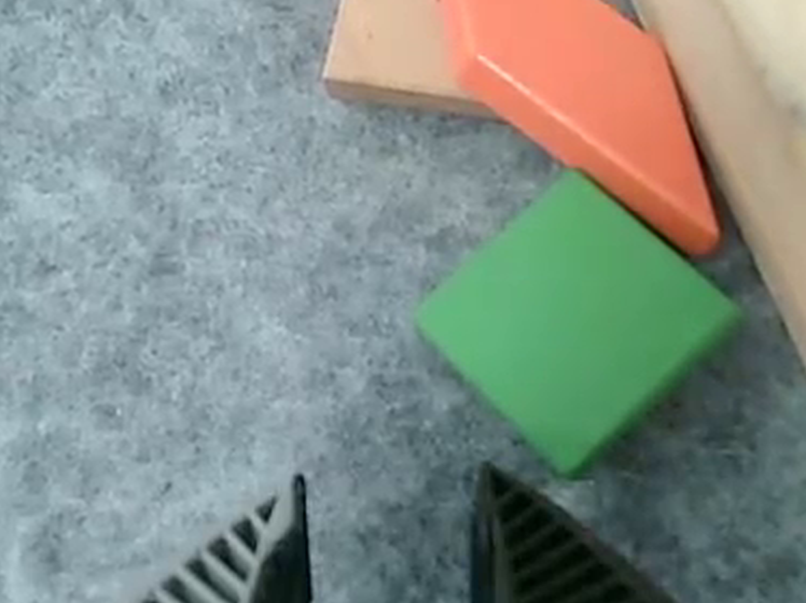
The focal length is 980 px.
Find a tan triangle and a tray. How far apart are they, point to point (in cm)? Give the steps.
Tan triangle: at (384, 31), depth ≈ 15.8 cm
Tray: at (744, 179), depth ≈ 14.2 cm
Gap across the image ≈ 5.8 cm
Depth gap = 15.8 − 14.2 = 1.6 cm
Distance = √(gap across the image² + depth gap²) = √(5.8² + 1.6²) = 6.0 cm
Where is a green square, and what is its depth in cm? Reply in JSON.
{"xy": [580, 319], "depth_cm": 13.6}
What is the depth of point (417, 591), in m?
0.146
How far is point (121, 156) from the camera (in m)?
0.167
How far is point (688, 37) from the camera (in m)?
0.148
